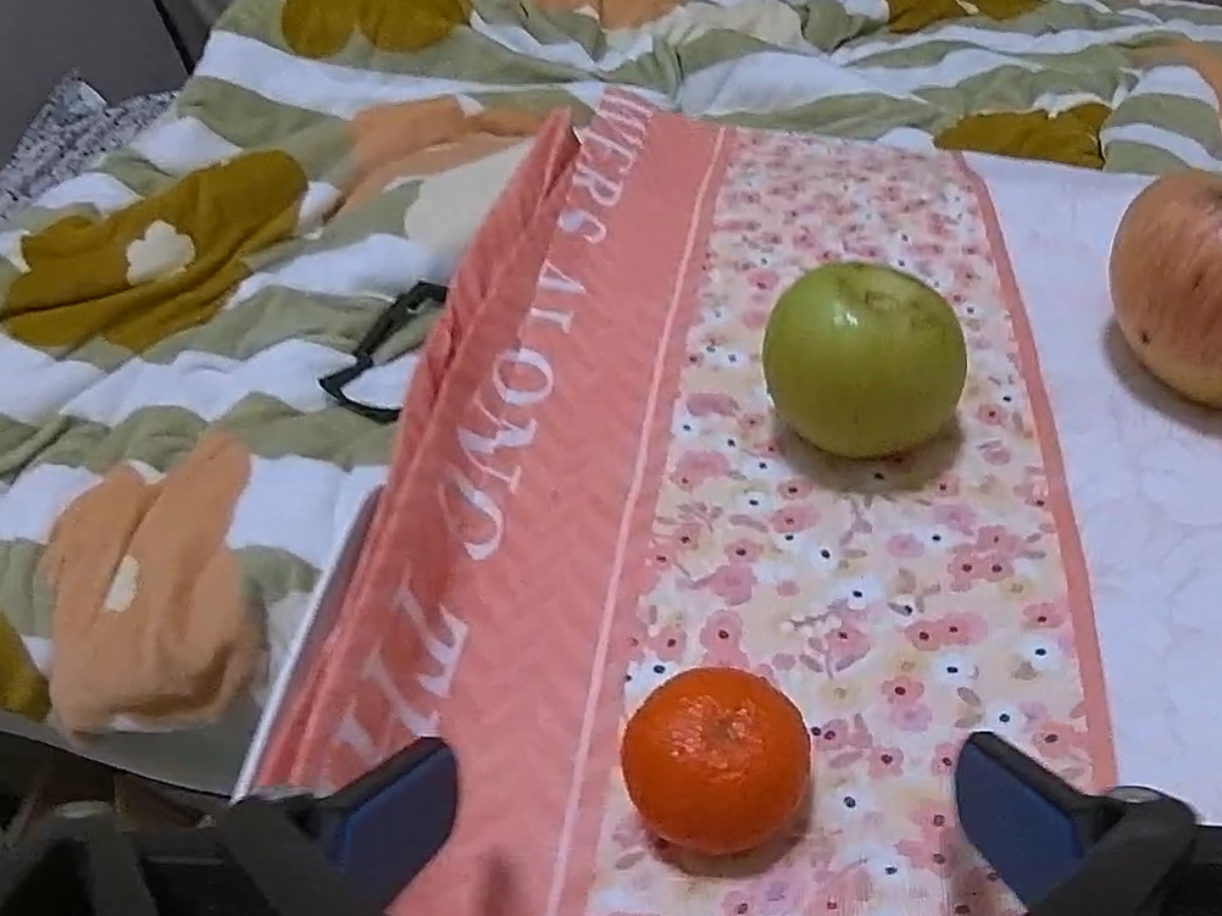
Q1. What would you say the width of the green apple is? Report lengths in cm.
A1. 5.3

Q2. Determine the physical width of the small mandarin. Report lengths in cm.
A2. 3.6

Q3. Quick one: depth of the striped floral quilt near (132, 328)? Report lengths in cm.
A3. 68.5

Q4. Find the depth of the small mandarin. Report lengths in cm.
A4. 16.1

